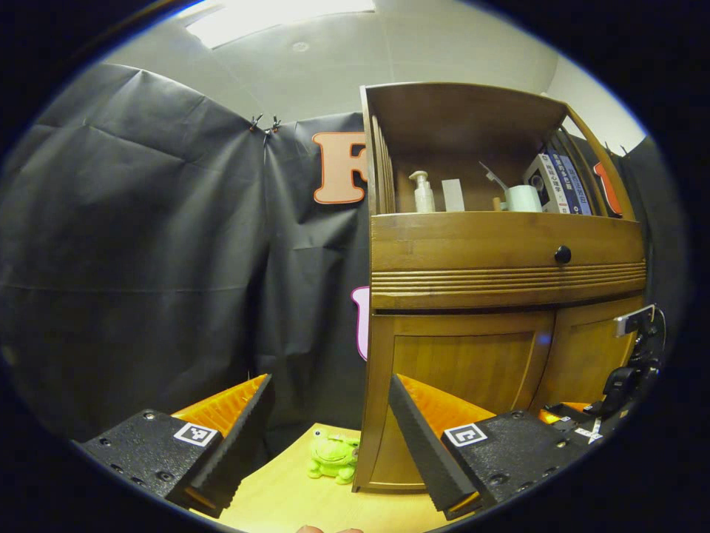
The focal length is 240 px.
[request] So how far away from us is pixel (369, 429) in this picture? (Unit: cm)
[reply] 31 cm.
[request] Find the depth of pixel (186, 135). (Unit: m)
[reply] 0.41 m.
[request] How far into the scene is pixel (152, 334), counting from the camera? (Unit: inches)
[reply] 13 in.
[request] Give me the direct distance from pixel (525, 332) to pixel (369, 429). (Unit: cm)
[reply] 30 cm.
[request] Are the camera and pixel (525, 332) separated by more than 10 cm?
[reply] Yes.
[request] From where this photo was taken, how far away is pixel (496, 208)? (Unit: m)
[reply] 0.48 m.
